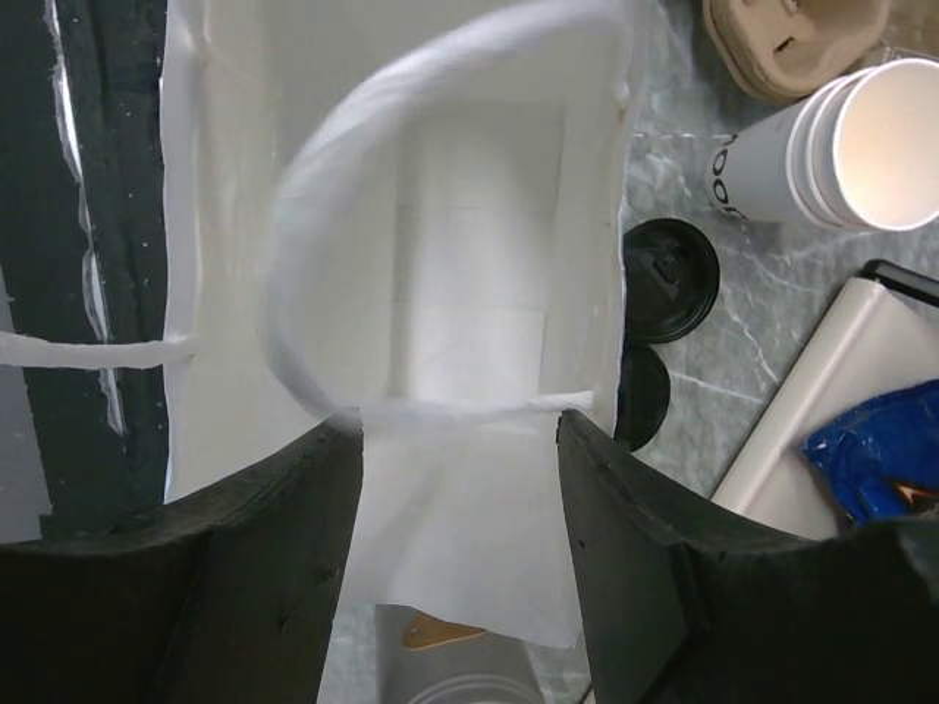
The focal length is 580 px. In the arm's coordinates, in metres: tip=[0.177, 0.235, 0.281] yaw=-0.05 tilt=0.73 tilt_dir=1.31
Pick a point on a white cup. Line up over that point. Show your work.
White cup: pixel (875, 125)
Where the gripper would land: (410, 315)
Offset right in the image ~ 0.240 m
Offset up in the image ~ 0.108 m
Image right, in the arm's axes = (cos(yaw), sin(yaw)) = (cos(-0.05), sin(-0.05)) = (0.999, -0.050)
Image up, in the arm's axes = (-sin(yaw), cos(yaw)) = (0.050, 0.999)
Move = offset right * image right + offset up * image up = 0.240 * (0.999, -0.050) + 0.108 * (0.050, 0.999) = (0.245, 0.096) m
New position = tip + move = (0.177, 0.235) + (0.245, 0.096) = (0.422, 0.331) m
Distance to move = sqrt(0.245**2 + 0.096**2) = 0.263 m
Lined up before the move (within 0.02 m)? 0.263 >= 0.02, so no
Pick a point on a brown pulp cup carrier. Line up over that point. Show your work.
Brown pulp cup carrier: pixel (784, 47)
Where the gripper would land: (410, 315)
Offset right in the image ~ 0.267 m
Offset up in the image ~ 0.186 m
Image right, in the arm's axes = (cos(yaw), sin(yaw)) = (cos(-0.05), sin(-0.05)) = (0.999, -0.050)
Image up, in the arm's axes = (-sin(yaw), cos(yaw)) = (0.050, 0.999)
Move = offset right * image right + offset up * image up = 0.267 * (0.999, -0.050) + 0.186 * (0.050, 0.999) = (0.276, 0.172) m
New position = tip + move = (0.177, 0.235) + (0.276, 0.172) = (0.453, 0.407) m
Distance to move = sqrt(0.276**2 + 0.172**2) = 0.325 m
Lined up before the move (within 0.02 m)? 0.325 >= 0.02, so no
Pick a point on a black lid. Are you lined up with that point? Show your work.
Black lid: pixel (672, 267)
Where the gripper would land: (410, 315)
Offset right in the image ~ 0.198 m
Offset up in the image ~ 0.031 m
Image right, in the arm's axes = (cos(yaw), sin(yaw)) = (cos(-0.05), sin(-0.05)) = (0.999, -0.050)
Image up, in the arm's axes = (-sin(yaw), cos(yaw)) = (0.050, 0.999)
Move = offset right * image right + offset up * image up = 0.198 * (0.999, -0.050) + 0.031 * (0.050, 0.999) = (0.199, 0.021) m
New position = tip + move = (0.177, 0.235) + (0.199, 0.021) = (0.376, 0.256) m
Distance to move = sqrt(0.199**2 + 0.021**2) = 0.200 m
Lined up (within 0.02 m)? 0.200 >= 0.02, so no
